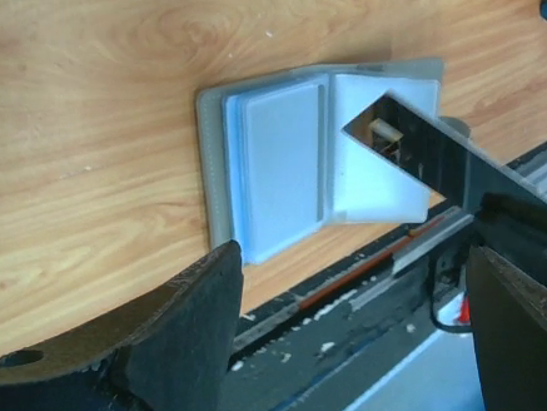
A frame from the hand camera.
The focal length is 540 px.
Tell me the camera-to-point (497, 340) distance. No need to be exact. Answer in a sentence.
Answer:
The estimated depth of point (497, 340) from the camera is 4 inches.
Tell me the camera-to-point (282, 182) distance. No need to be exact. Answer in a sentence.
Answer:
The estimated depth of point (282, 182) from the camera is 12 inches.
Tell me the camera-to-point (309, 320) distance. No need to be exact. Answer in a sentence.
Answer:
The estimated depth of point (309, 320) from the camera is 15 inches.
